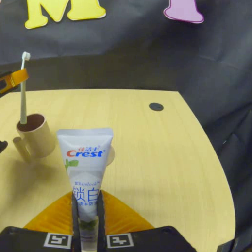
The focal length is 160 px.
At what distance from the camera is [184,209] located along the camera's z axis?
10.16 inches

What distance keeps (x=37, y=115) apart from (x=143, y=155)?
0.275 metres

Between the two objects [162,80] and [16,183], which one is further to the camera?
[162,80]

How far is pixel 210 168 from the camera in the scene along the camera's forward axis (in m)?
0.343

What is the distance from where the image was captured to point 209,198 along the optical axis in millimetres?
276

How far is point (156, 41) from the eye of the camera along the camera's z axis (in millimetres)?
504

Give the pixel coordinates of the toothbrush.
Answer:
[24, 91]

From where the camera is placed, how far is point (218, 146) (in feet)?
2.763

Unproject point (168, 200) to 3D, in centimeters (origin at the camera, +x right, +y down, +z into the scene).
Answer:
(9.4, 16.7, 27.7)

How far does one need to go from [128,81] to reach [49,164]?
47.8cm

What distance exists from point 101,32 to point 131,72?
0.216m

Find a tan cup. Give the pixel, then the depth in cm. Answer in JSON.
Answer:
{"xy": [34, 136], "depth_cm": 28.5}

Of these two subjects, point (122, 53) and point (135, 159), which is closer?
point (135, 159)

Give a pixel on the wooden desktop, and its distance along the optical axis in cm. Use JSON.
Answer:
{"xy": [168, 160], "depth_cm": 36.3}

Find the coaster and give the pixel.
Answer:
(111, 155)

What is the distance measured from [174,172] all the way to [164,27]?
1.773 ft

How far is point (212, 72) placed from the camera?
0.560 metres

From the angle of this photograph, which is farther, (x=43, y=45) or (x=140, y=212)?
(x=43, y=45)

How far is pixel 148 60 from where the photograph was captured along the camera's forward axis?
1.848 feet

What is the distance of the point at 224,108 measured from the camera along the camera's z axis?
0.665m

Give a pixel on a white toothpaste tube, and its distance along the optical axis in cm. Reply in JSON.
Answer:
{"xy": [85, 160], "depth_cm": 9.8}

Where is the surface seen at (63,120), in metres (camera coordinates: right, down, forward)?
(-0.189, -0.019, 0.452)
